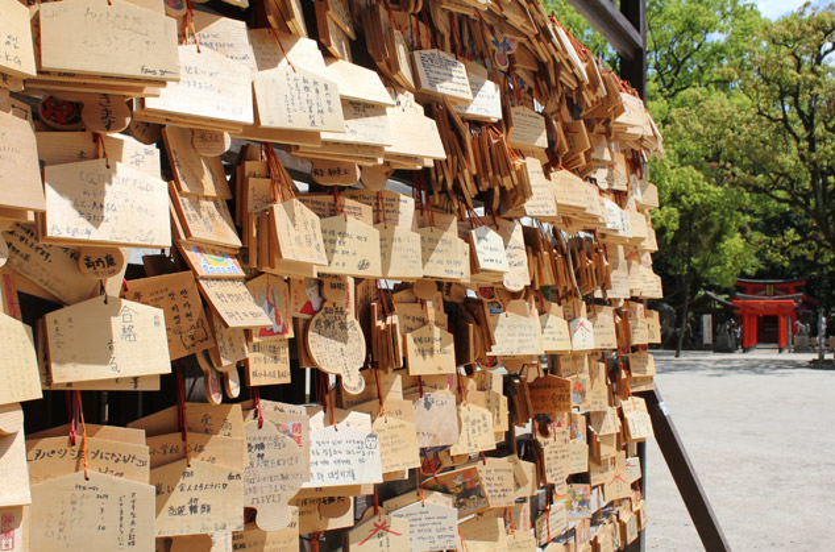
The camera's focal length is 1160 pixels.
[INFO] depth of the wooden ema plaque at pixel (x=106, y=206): 4.0 feet.
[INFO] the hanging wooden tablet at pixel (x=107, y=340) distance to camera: 4.0 feet.
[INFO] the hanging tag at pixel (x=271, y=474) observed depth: 4.2 feet.
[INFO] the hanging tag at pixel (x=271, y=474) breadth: 0.2 feet.
